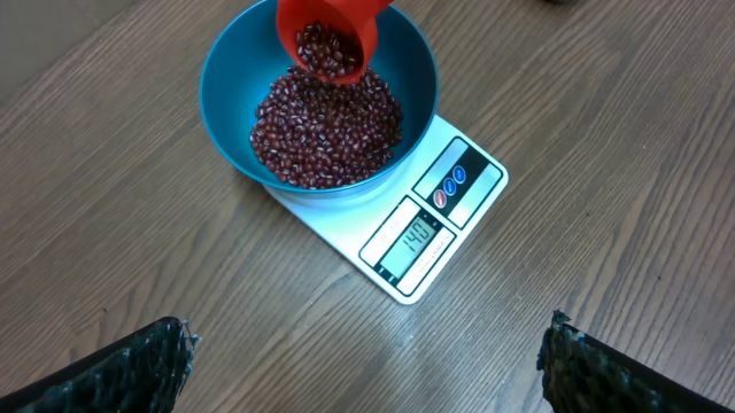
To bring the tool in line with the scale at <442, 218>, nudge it right.
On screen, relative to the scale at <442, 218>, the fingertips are lower.
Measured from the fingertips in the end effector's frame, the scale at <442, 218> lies 6.2 cm to the right, 7.6 cm down and 21.1 cm forward.
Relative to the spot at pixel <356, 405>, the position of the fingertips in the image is higher.
